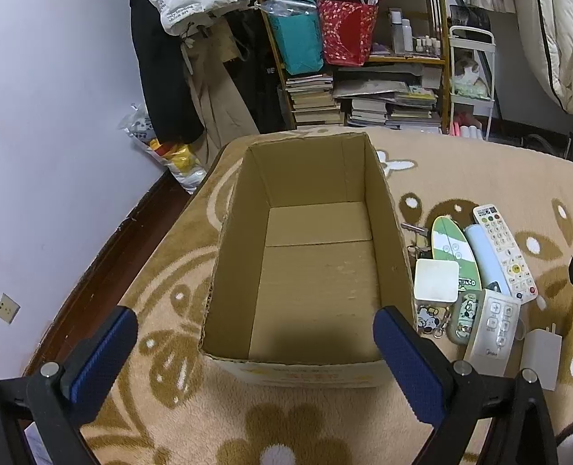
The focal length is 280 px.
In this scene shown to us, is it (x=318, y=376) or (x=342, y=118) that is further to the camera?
(x=342, y=118)

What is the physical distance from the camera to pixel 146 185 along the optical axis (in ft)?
3.75

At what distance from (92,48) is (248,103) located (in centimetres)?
68.8

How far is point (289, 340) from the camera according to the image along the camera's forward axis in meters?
0.26

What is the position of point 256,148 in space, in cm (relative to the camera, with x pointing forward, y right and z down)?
(31.3, -3.3, -9.6)

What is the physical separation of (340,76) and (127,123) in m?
0.87

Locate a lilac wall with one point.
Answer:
[9, 112]

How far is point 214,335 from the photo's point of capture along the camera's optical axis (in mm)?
195

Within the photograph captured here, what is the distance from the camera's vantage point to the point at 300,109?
106.2 centimetres

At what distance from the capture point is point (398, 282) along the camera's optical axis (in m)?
0.20

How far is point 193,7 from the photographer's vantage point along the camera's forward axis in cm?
53.8

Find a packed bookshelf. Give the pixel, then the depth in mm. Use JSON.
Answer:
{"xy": [409, 60], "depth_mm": 817}

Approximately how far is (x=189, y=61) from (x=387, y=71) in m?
0.74

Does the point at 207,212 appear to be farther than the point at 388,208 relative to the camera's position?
Yes

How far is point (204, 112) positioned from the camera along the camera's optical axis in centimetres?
99.2

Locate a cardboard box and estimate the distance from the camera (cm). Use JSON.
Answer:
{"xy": [305, 258], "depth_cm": 32.6}

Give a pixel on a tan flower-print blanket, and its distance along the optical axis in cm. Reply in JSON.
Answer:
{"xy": [283, 444], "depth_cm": 19.8}

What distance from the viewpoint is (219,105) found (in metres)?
1.00

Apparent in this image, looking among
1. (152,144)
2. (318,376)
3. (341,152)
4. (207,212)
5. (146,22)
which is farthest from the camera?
(152,144)

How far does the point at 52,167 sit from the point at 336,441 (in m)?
1.06

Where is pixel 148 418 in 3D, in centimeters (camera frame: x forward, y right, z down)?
(22.9, -14.4, 20.6)
